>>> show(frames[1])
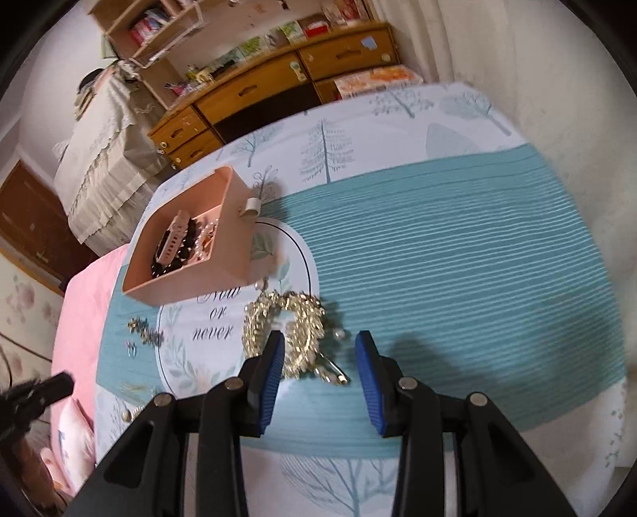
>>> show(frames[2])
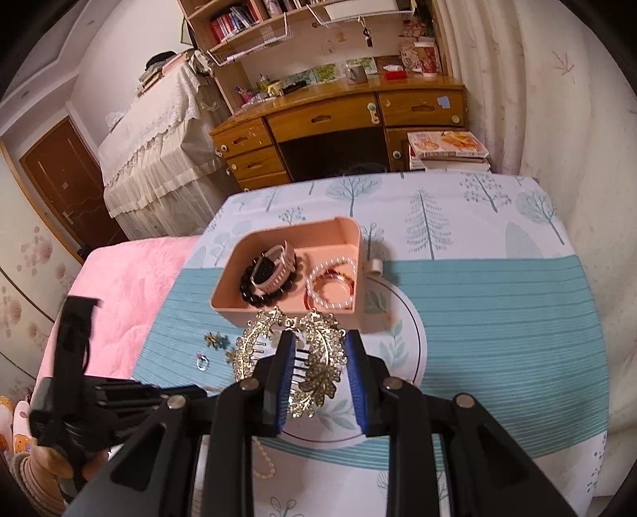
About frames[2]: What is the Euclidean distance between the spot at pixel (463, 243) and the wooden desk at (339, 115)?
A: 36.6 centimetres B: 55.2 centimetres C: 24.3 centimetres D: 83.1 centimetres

D

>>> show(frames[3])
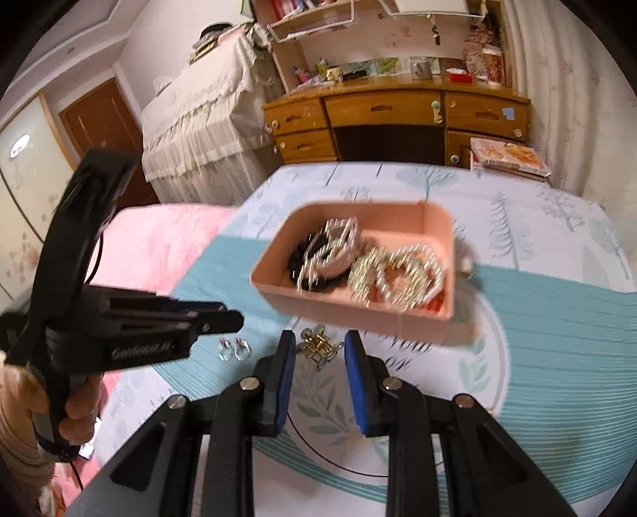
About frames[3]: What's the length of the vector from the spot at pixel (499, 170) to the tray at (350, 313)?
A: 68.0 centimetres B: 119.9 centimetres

A

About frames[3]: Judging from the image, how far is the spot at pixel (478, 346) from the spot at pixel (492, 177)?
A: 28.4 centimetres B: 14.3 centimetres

A

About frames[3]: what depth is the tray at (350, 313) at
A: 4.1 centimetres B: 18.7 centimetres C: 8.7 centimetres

B

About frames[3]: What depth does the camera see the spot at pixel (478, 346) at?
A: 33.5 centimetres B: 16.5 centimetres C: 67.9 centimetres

B

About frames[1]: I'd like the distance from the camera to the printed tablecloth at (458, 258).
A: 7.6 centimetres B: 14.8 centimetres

B

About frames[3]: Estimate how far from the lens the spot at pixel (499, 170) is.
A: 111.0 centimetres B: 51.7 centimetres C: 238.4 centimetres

B

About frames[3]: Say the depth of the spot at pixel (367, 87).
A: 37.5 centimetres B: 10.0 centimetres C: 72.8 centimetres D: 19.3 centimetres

C

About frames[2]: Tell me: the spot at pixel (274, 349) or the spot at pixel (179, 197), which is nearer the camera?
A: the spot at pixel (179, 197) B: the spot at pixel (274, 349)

B

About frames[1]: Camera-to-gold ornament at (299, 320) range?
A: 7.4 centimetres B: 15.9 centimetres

B

